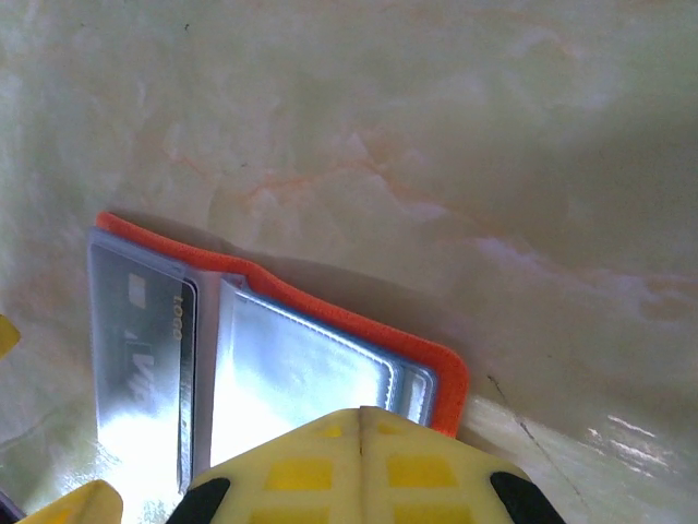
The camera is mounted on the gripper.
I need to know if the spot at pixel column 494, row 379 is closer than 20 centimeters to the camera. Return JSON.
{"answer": true}
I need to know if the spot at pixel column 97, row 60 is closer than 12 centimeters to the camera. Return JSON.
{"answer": false}
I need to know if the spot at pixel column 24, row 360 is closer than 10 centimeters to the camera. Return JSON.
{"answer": false}
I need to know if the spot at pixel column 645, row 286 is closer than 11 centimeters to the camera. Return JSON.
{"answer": true}
